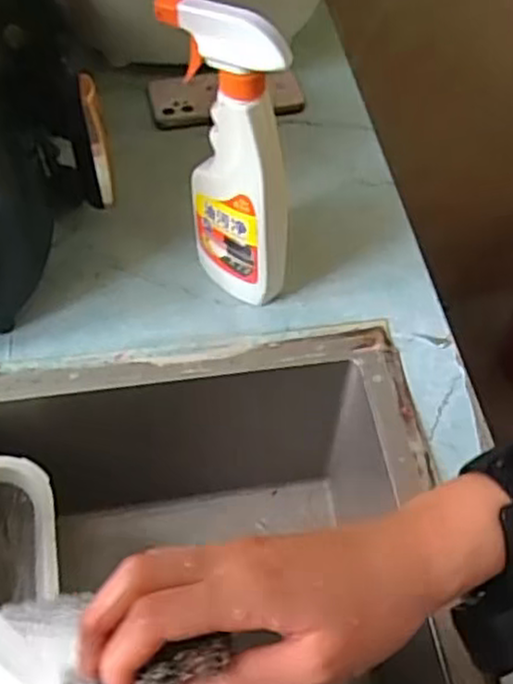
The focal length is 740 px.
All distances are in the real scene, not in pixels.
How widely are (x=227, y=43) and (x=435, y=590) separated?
36.7 cm

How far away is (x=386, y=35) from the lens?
4.112 feet

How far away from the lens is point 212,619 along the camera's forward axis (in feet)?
0.88

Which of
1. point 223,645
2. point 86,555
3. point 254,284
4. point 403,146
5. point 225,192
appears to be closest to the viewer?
point 223,645

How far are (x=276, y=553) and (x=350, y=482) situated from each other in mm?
492

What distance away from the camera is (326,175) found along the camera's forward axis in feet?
2.55

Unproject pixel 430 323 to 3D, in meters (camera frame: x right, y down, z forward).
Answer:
(0.153, -0.016, 0.647)

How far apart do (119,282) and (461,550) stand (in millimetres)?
462

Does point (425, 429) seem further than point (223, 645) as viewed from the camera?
Yes

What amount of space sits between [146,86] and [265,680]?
2.434 feet

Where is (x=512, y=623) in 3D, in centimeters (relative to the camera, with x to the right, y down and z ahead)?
(11.2, 12.3, 31.8)

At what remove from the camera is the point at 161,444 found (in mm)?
755

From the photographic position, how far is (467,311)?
1.69 metres

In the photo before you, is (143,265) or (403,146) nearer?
(143,265)

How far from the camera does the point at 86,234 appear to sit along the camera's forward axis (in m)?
0.73

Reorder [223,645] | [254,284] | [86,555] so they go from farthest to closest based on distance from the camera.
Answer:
[86,555] > [254,284] > [223,645]

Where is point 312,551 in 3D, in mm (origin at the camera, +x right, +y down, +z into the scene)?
(22, 83, 292)

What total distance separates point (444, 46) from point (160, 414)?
0.93 meters

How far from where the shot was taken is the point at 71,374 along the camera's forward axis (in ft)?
2.01

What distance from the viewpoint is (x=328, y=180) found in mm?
774

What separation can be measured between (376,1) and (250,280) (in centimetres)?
75.8

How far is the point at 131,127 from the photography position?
2.863 ft

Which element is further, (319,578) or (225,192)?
(225,192)
